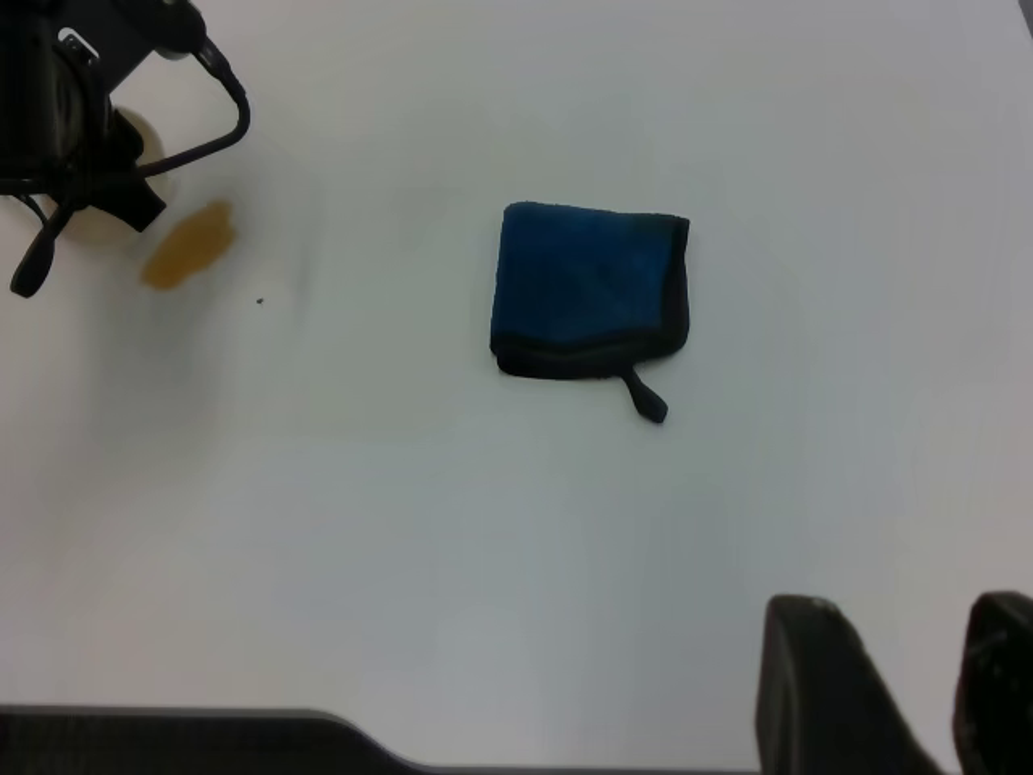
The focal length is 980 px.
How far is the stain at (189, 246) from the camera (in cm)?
61.9
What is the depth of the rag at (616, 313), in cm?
57.5
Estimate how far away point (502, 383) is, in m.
0.568
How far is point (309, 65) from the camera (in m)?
0.715
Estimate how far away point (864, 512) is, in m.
0.519
